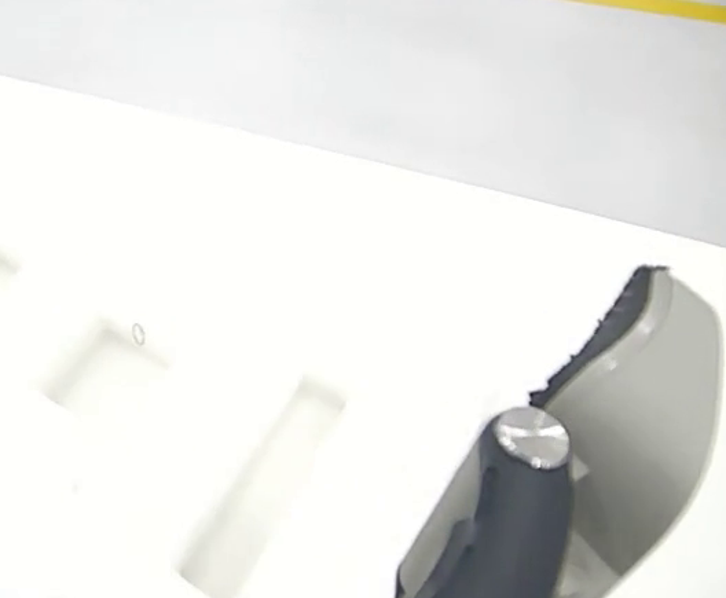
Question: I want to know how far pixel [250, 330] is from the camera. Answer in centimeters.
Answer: Approx. 30.0 centimeters.

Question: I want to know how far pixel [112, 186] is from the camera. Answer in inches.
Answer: Approx. 13.8 inches.

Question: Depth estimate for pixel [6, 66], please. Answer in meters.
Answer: Approx. 1.453 meters.

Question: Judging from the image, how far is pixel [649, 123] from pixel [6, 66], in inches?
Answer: Approx. 57.4 inches.

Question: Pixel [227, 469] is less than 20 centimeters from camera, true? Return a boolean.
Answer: False

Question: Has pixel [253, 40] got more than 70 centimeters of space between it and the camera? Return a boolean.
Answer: True

